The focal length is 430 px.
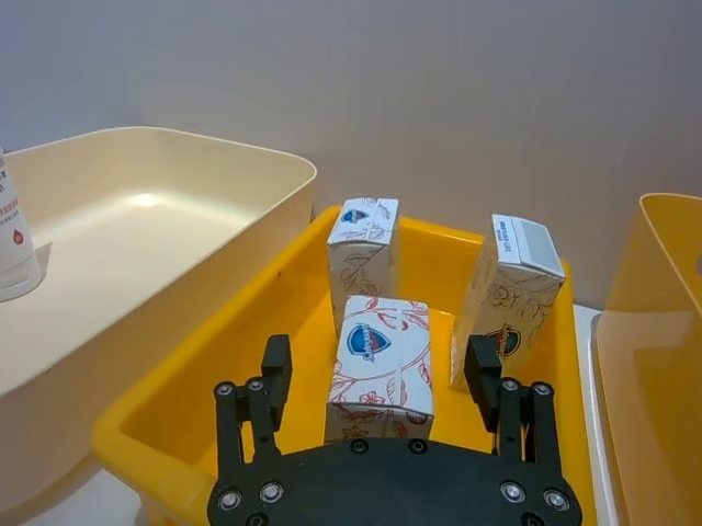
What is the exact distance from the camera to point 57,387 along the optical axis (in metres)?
0.18

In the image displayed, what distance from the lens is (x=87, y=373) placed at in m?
0.19

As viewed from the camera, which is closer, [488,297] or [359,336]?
[359,336]

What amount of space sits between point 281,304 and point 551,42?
0.846ft

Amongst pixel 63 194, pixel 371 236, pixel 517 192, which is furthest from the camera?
pixel 63 194

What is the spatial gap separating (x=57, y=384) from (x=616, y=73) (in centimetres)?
37.2

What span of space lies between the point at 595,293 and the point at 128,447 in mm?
363

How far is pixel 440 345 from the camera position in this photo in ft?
1.02

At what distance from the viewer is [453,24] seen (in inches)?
12.36

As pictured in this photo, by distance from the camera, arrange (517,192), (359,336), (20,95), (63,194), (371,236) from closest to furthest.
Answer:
1. (359,336)
2. (371,236)
3. (517,192)
4. (63,194)
5. (20,95)

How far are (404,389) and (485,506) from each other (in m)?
0.05

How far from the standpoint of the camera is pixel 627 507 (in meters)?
0.21

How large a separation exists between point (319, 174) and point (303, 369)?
20.7 centimetres

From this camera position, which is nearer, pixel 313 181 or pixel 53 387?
pixel 53 387

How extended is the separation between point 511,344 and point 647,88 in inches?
7.99

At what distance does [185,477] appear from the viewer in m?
0.14

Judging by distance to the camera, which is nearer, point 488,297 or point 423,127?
point 488,297

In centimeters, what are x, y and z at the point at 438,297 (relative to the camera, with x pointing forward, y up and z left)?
(34.2, -2.7, -6.7)

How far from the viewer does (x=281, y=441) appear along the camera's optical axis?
240 mm

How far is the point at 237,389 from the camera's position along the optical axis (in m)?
0.15

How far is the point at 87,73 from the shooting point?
0.47 meters

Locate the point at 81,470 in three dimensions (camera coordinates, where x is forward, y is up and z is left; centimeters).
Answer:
(21.4, -10.5, 13.6)

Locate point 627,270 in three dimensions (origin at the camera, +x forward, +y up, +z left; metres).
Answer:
(0.276, -0.005, -0.177)
